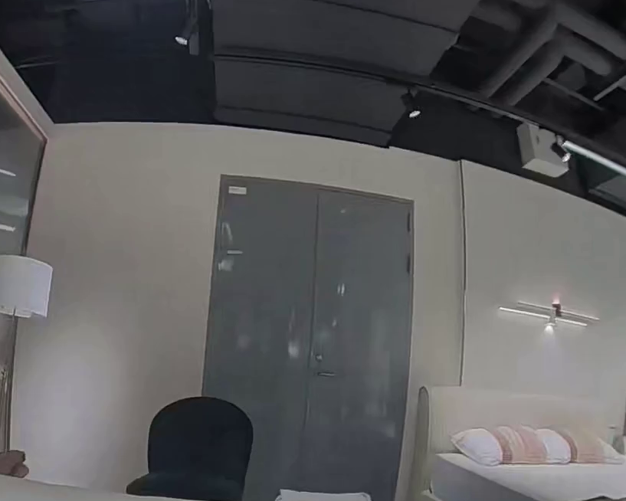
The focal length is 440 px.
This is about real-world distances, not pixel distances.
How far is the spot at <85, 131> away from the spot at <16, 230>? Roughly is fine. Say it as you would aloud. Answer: ninety-five centimetres
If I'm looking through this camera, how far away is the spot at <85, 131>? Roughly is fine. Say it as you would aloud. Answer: three hundred two centimetres
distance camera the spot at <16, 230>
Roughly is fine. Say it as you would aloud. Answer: two hundred fifty-five centimetres
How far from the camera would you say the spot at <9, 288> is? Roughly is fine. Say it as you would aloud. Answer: one hundred eighty-seven centimetres
